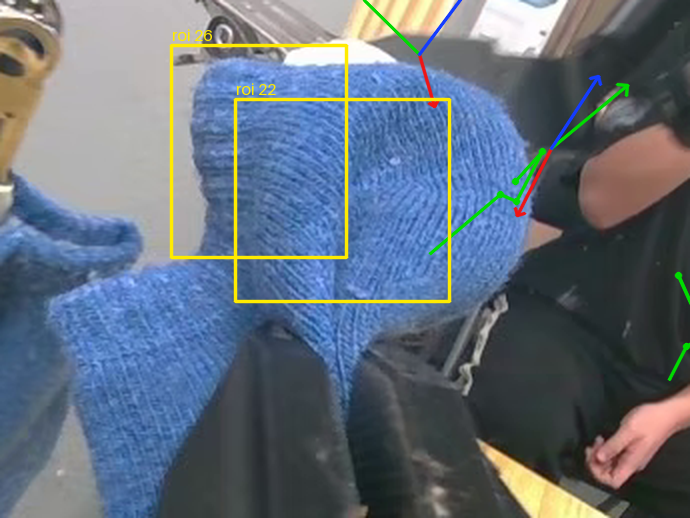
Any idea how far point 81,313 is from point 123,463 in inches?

0.8 inches.

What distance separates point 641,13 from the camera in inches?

5.9 inches.

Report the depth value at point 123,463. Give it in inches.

3.5 inches.

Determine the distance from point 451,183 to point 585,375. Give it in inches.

40.0 inches.

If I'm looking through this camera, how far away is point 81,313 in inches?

3.8 inches.

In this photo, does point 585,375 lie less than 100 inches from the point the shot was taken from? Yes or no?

Yes.

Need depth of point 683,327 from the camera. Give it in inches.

42.1 inches.

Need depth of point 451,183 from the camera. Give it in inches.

4.2 inches.

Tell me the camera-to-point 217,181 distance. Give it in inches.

4.1 inches.

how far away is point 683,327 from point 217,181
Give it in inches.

42.2 inches.

